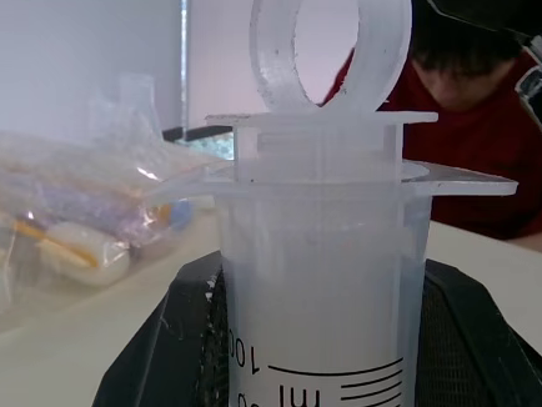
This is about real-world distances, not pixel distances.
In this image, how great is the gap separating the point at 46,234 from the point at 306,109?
0.37 meters

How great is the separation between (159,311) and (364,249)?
1.30 inches

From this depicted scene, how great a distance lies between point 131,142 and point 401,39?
50.0 cm

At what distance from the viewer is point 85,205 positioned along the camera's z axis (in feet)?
1.39

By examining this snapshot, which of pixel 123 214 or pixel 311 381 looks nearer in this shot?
pixel 311 381

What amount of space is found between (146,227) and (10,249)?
10.9cm

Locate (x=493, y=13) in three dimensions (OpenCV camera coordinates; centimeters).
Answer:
(6.0, -5.2, 13.5)

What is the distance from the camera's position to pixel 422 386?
0.08 metres

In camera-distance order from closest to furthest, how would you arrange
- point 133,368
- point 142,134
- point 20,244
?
point 133,368 → point 20,244 → point 142,134

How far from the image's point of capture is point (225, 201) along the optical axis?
8.1 cm

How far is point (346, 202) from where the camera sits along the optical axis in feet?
0.24

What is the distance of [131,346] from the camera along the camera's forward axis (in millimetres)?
69

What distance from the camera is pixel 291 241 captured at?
7.5cm

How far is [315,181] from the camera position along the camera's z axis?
0.249ft

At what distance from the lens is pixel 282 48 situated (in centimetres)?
7.7

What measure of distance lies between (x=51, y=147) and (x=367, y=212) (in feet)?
1.63

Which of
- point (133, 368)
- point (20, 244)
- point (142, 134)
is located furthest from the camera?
point (142, 134)

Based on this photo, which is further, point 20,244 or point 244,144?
point 20,244

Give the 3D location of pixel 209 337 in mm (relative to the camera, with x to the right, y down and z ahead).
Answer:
(-9, 20, 71)

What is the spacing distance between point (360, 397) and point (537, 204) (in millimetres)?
909

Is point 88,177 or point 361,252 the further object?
point 88,177

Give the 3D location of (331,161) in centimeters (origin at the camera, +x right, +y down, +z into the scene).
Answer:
(0.9, -0.6, 7.6)

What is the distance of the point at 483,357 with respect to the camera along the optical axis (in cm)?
6.4
